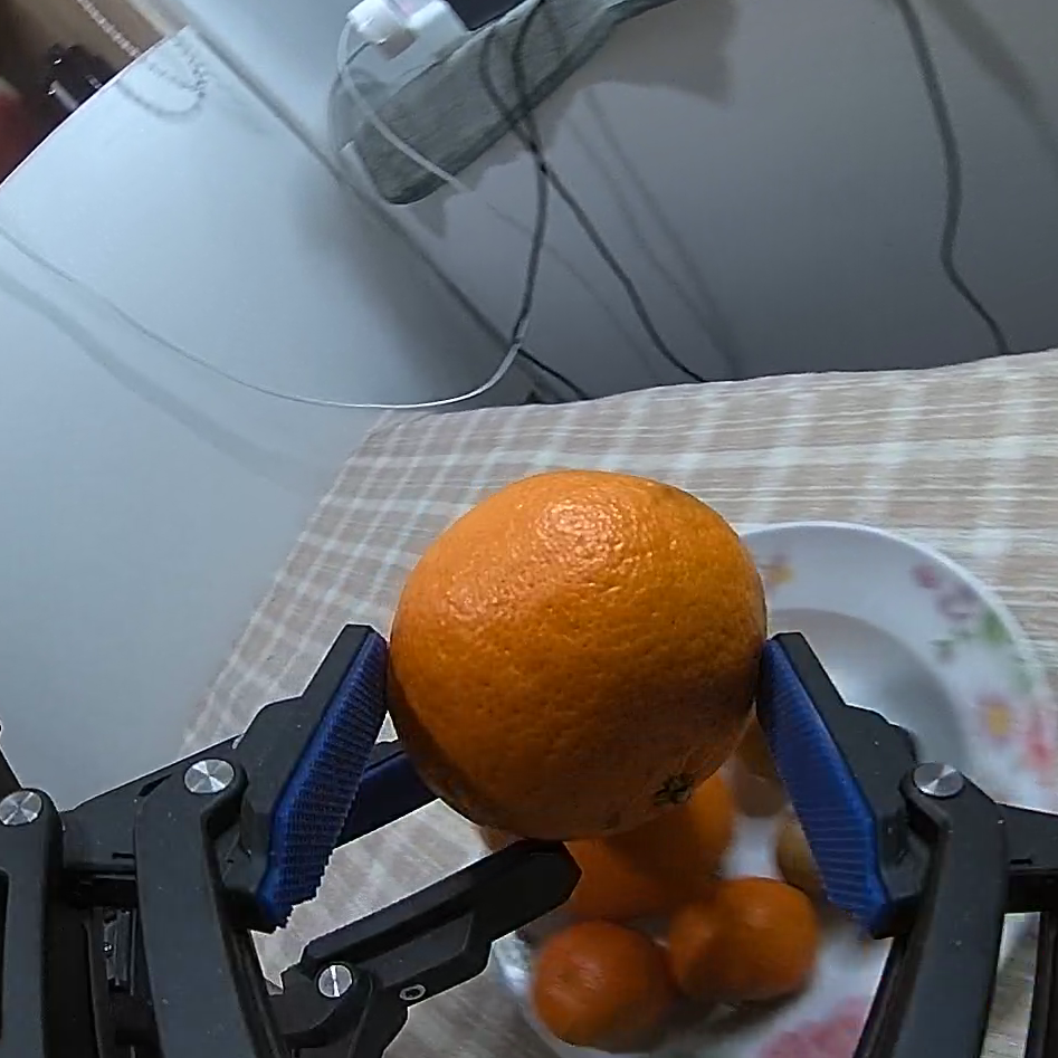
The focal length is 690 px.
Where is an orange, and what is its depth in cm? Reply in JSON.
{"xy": [581, 629], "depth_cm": 9.6}
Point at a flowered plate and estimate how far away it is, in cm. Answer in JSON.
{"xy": [916, 645], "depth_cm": 16.8}
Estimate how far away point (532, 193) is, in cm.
49.6
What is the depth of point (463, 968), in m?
0.09
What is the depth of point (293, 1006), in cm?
7.9
